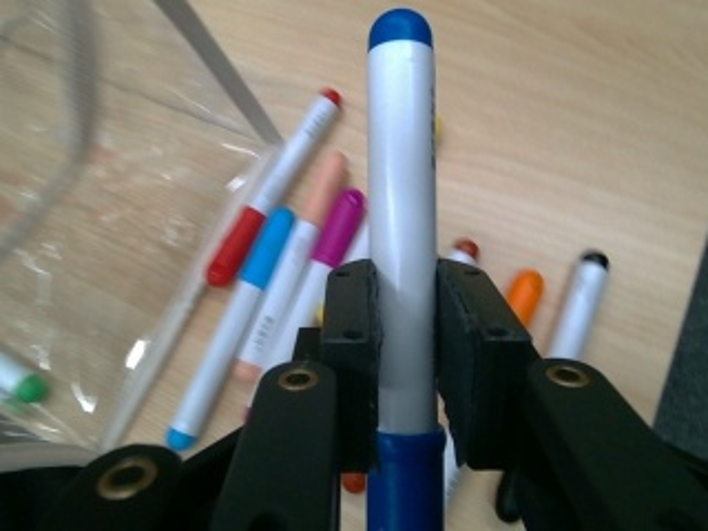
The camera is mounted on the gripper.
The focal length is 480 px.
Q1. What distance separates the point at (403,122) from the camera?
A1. Approximately 0.112 m.

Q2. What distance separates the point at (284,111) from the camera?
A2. Approximately 0.305 m.

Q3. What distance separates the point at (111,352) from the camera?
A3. Approximately 0.267 m.

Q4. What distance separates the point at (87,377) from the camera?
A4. Approximately 0.264 m.

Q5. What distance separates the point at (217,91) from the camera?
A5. Approximately 0.316 m.

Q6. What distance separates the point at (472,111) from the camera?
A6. Approximately 0.288 m.

